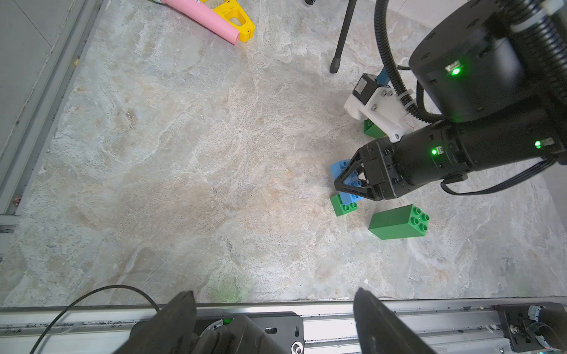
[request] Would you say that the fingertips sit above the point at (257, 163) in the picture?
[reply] No.
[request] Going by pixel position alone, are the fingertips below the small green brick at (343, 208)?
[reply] Yes.
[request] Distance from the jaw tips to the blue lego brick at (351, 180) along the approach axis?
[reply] Still 20.8 cm.
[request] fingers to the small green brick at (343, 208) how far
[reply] Close to 24.3 cm.
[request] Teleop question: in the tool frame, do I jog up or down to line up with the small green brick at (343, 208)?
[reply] The gripper should go down.
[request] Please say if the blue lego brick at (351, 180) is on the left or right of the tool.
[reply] right
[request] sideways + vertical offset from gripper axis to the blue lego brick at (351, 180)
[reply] The gripper should go 11.6 cm to the right and 4.0 cm down.
